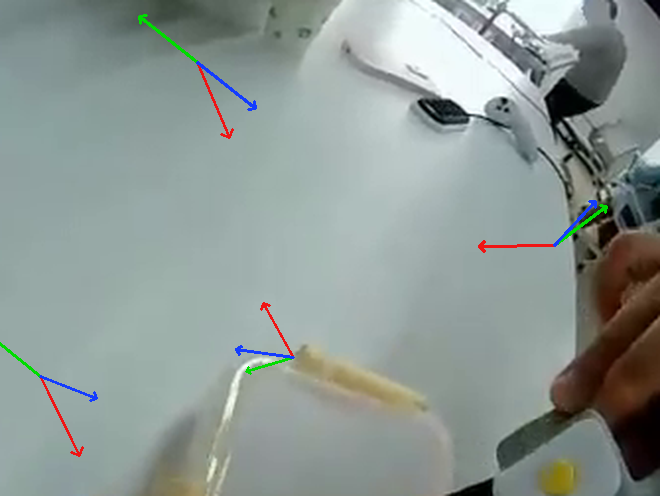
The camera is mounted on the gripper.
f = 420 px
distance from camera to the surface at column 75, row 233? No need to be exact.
20 centimeters.
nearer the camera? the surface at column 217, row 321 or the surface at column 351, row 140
The surface at column 217, row 321 is nearer.
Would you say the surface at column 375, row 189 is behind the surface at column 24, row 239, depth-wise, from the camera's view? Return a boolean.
True
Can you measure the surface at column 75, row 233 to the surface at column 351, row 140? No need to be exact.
It's about 25 centimeters.
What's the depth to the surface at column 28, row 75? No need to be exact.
It's roughly 25 centimeters from the lens.
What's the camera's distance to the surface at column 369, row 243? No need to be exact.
It's 31 centimeters away.
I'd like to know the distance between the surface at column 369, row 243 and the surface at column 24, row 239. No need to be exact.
Roughly 23 centimeters in a straight line.
